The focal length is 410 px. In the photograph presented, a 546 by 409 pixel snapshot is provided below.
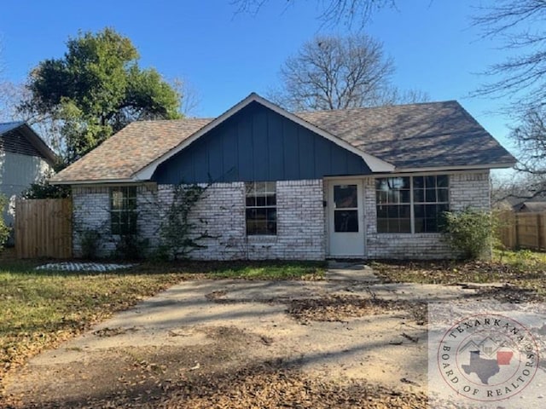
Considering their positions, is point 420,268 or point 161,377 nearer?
point 161,377

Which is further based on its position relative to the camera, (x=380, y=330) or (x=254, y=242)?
(x=254, y=242)

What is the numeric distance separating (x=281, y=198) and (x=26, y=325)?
24.0 ft

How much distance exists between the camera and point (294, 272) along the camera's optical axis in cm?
968

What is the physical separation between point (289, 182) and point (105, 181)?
5631mm

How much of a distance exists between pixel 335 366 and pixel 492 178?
114 feet

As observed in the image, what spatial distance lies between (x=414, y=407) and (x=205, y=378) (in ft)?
6.10

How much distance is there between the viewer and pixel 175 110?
2692 centimetres

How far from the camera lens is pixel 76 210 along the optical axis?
13391 millimetres

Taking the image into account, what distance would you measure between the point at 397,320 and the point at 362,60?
2875 cm

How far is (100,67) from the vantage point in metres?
23.5

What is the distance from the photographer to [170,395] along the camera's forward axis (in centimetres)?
355

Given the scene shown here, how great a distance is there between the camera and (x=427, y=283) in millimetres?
8312

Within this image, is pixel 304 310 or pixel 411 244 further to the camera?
pixel 411 244

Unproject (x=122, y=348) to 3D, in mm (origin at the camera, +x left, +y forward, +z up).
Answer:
(1756, 4828, -1676)

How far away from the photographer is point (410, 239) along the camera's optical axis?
11.7m

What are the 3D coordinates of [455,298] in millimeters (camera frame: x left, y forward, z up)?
(-3054, 6910, -1573)

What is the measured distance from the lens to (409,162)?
11.4 meters

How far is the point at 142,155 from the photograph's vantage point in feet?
46.4

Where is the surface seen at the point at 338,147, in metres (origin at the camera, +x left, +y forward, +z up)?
(-1.81, 11.46, 1.57)

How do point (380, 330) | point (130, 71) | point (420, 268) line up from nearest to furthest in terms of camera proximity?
point (380, 330) < point (420, 268) < point (130, 71)

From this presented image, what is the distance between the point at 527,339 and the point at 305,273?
5272 millimetres

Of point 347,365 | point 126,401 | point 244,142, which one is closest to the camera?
point 126,401
